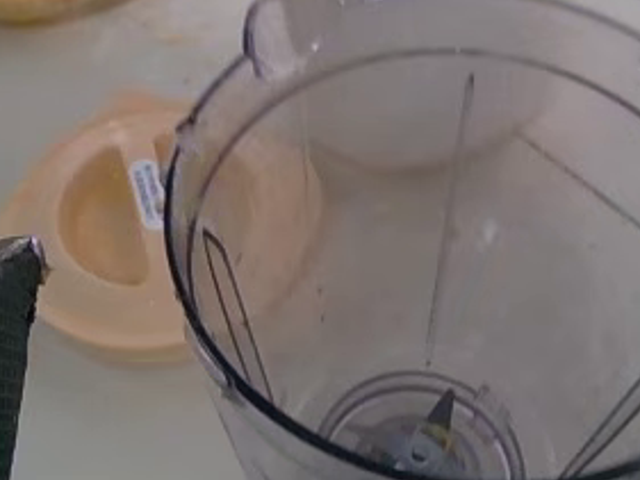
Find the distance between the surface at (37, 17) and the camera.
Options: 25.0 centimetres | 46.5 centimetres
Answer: 46.5 centimetres
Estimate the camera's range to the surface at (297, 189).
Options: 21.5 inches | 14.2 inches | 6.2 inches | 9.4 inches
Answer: 9.4 inches
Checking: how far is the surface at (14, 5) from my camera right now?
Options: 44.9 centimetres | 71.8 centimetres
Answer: 44.9 centimetres
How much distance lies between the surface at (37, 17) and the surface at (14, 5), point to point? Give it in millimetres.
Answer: 17 millimetres
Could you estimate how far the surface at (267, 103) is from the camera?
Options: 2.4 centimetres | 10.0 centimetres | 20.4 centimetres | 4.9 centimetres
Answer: 20.4 centimetres
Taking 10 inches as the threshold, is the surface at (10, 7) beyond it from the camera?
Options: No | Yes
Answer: Yes
